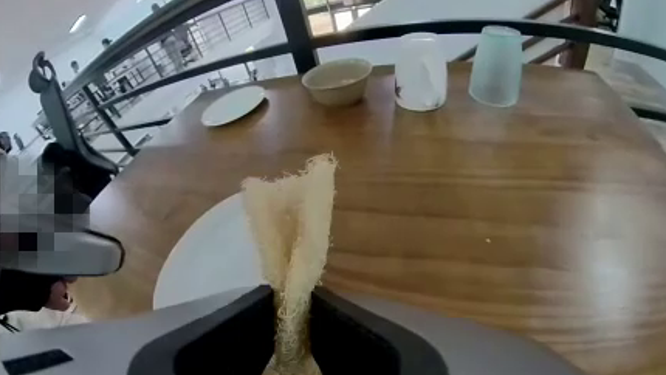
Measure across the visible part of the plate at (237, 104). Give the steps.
Real size ≈ 14.9 cm
Edges: (202, 121), (263, 91)
Size in pixels = √((263 − 202)² + (121 − 91)²) = 68 px
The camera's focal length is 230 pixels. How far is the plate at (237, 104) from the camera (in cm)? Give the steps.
Distance from the camera = focal length × real size / size in pixels = 230 × 14.9 / 68 = 50.4 cm
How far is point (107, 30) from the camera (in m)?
2.99
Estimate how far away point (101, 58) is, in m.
0.81
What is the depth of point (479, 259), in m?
0.16
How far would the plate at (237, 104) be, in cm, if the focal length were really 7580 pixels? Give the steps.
Distance from the camera = focal length × real size / size in pixels = 7580 × 14.9 / 68 = 1660.9 cm
